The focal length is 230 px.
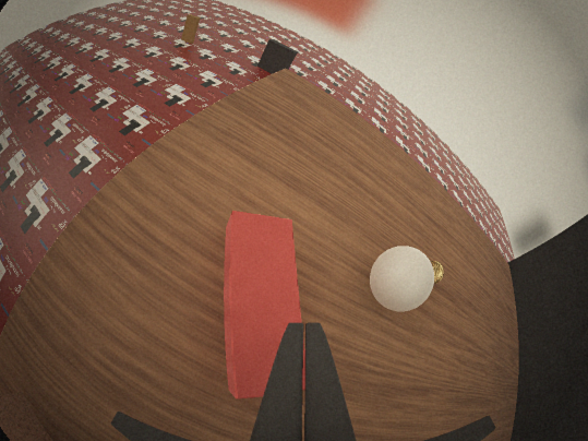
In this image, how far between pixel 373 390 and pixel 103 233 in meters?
0.245

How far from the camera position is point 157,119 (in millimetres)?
1121

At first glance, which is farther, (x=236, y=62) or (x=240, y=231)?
(x=236, y=62)

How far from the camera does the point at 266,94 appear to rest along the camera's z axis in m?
0.288

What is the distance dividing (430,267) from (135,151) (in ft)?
4.286

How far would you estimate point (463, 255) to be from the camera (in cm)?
31.9

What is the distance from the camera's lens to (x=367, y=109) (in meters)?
2.481

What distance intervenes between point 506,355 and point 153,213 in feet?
2.001

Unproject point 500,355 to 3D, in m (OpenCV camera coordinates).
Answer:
(0.381, 0.255, 0.250)

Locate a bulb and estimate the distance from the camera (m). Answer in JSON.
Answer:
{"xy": [404, 277], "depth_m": 0.158}

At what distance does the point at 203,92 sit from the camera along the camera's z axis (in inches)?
55.16

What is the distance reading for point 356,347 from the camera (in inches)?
6.51

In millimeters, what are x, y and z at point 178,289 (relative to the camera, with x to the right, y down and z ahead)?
(-77, 46, 134)

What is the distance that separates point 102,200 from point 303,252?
0.172 metres

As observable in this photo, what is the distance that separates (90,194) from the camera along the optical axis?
765 mm

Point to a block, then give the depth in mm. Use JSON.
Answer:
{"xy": [258, 298], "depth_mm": 128}

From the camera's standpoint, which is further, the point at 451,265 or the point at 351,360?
the point at 451,265

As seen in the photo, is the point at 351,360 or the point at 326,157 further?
the point at 326,157

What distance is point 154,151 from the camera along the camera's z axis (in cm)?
17.3
